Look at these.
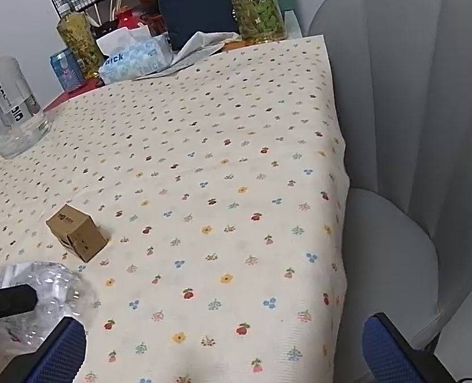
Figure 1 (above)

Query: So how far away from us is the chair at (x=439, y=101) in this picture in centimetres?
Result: about 45.1 cm
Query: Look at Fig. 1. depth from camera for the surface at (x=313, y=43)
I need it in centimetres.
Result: about 52.8 cm
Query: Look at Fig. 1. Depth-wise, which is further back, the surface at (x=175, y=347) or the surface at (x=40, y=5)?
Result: the surface at (x=40, y=5)
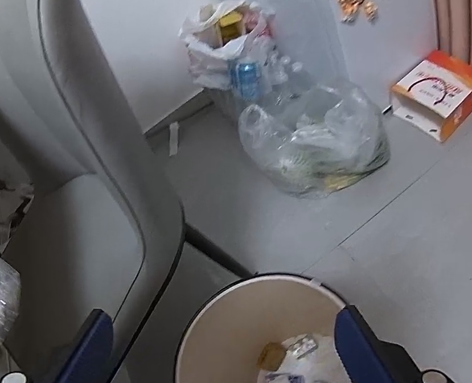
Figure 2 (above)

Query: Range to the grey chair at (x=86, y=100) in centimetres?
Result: about 34.1 cm
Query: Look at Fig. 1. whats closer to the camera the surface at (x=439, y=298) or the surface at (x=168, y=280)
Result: the surface at (x=168, y=280)
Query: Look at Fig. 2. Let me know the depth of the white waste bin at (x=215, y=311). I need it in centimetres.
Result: about 44.1 cm
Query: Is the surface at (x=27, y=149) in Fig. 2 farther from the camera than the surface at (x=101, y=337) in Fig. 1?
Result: yep
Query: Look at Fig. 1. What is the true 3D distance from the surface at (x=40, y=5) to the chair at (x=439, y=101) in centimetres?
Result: about 124.9 cm
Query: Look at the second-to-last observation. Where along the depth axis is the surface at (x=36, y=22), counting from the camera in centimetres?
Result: about 102.5 cm
